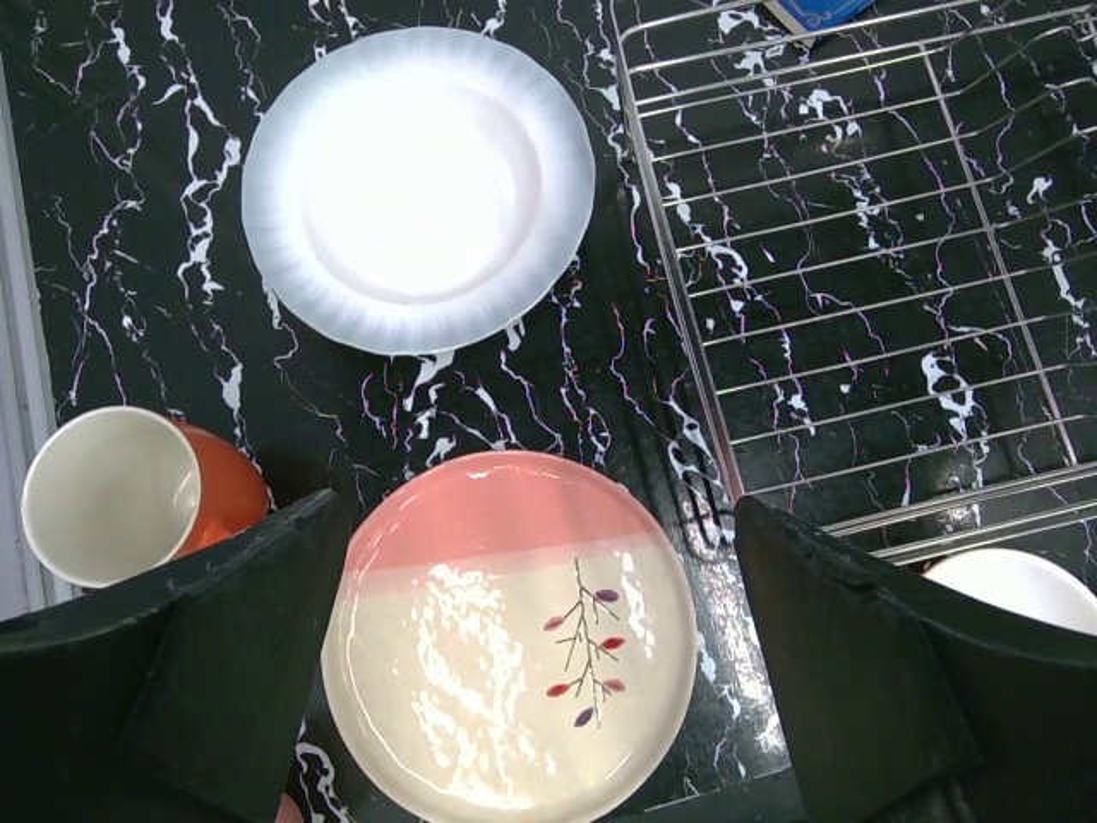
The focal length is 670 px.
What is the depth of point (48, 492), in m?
0.307
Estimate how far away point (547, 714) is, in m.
0.370
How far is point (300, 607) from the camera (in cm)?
11.9
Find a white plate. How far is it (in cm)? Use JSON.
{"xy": [417, 206], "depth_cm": 41.6}
